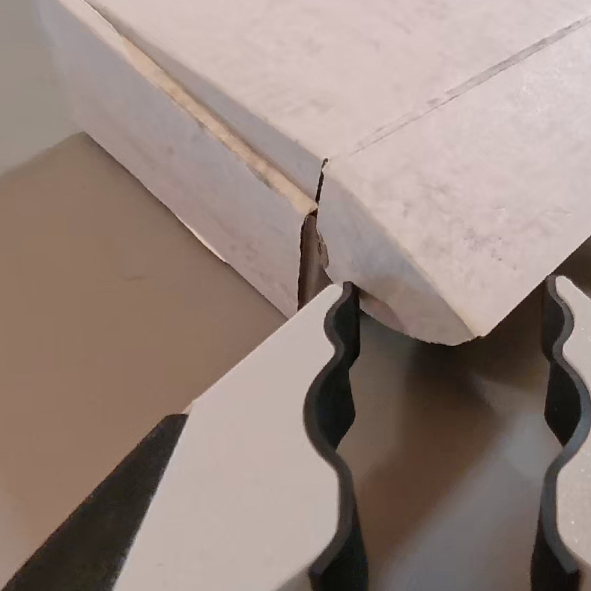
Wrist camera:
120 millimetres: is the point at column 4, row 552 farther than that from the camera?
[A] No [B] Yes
[B]
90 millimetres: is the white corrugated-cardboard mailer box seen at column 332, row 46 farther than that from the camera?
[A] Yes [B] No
[A]
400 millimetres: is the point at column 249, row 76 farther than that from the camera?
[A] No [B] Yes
[A]
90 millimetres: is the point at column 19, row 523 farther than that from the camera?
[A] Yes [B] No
[A]
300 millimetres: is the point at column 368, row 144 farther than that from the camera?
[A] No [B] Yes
[A]
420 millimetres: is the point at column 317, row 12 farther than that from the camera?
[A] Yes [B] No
[B]
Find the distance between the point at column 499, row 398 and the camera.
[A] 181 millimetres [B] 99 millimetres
[A]
